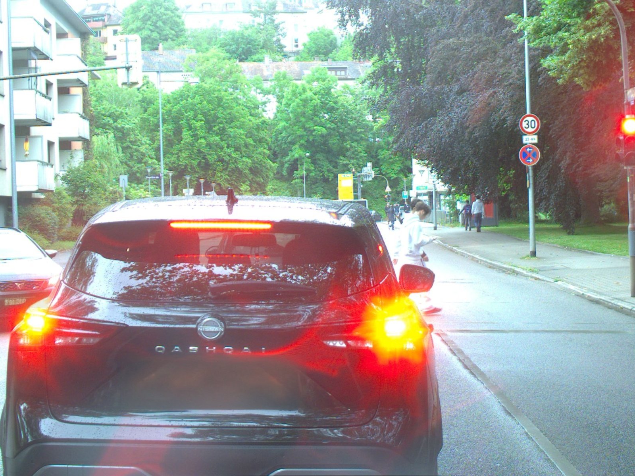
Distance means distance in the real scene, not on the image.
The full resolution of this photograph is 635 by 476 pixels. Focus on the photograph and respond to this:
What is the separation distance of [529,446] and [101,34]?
69199 millimetres

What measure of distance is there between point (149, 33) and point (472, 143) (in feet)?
70.1

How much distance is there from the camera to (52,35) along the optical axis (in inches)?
2136

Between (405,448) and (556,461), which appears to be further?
(556,461)

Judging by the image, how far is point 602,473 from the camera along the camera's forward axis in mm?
8183

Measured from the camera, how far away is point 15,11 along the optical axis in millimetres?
51679

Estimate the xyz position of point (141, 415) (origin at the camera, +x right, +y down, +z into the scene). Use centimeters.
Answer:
(-67, 66, 513)

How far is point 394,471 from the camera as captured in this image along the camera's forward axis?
16.7 ft

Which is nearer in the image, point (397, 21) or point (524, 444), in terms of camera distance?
point (524, 444)

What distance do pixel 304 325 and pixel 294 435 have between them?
0.41 metres

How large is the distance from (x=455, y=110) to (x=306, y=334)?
5247 cm

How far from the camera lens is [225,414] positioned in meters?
5.14

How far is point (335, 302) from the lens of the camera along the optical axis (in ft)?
16.7

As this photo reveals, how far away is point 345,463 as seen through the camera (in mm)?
5051

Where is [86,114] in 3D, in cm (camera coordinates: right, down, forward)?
(-1113, -591, 6570)

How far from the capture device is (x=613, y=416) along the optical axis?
10.5 m

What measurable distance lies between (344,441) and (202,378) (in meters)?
0.59

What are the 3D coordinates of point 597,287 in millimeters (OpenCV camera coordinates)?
(5403, 951, 26166)

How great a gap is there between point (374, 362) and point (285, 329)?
1.19ft

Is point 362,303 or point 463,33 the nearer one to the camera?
point 362,303

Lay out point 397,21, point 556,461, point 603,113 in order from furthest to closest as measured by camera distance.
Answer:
point 397,21 → point 603,113 → point 556,461

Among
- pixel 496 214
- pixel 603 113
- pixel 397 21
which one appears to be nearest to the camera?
pixel 603 113

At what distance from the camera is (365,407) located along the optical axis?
5121 mm
